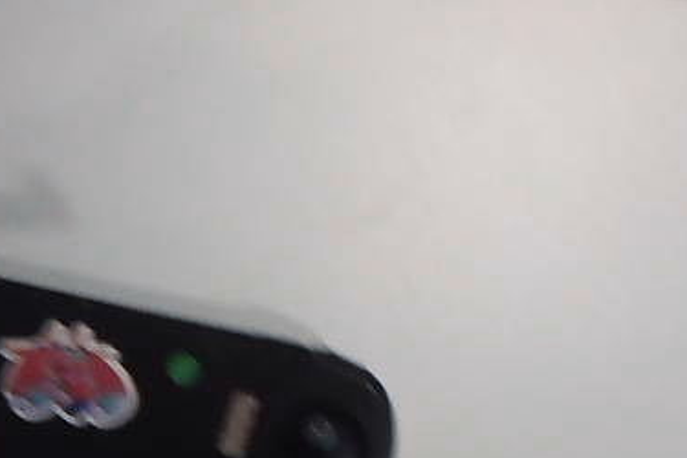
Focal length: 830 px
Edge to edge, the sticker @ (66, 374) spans 4.3 cm.
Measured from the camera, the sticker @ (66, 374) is 28.2 cm away.
